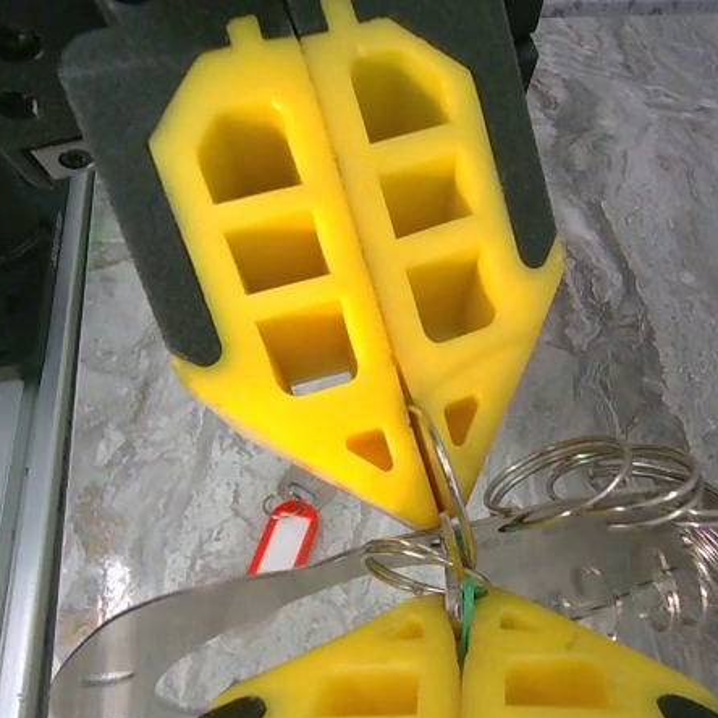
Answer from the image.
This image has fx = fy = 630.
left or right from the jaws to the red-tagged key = left
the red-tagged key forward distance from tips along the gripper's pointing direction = 158 millimetres
